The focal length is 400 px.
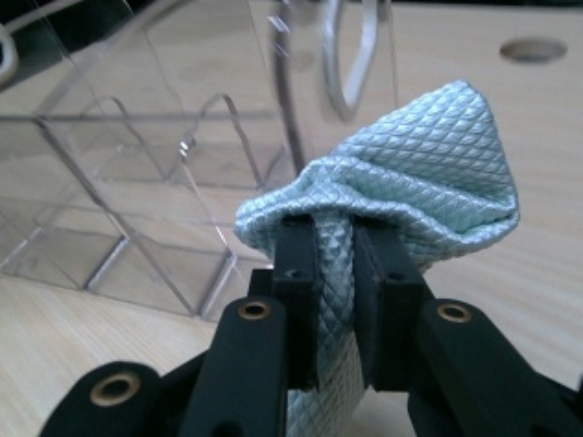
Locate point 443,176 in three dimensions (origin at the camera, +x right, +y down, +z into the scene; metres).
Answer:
(0.037, -0.010, 0.098)

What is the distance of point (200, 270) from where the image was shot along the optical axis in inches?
9.11

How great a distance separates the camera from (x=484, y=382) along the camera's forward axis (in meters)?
0.051

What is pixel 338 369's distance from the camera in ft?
0.289

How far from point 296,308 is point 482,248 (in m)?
0.055

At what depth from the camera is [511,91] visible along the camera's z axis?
0.295 meters

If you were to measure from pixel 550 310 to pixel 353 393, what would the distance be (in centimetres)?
12.5

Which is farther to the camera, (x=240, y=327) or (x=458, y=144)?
(x=458, y=144)

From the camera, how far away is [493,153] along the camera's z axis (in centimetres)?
9.6

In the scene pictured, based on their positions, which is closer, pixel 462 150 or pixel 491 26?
pixel 462 150

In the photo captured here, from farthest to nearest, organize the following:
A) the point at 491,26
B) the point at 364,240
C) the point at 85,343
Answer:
the point at 491,26 > the point at 85,343 > the point at 364,240

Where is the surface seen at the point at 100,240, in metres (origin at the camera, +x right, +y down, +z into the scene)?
(-0.128, 0.015, 0.268)

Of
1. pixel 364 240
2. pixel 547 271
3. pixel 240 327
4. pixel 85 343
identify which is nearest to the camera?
pixel 240 327

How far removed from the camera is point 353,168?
3.77 inches

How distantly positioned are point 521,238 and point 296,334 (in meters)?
0.173

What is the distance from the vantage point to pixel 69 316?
0.743 ft

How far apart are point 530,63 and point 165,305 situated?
1.070 ft

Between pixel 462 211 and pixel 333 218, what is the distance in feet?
0.106

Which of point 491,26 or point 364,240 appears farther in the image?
point 491,26

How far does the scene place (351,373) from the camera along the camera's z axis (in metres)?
0.092

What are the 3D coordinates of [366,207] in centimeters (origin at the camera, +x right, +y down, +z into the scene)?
(1.7, -0.3, 9.4)

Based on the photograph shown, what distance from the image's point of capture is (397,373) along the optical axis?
74 mm

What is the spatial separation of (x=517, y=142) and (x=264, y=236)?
221 mm
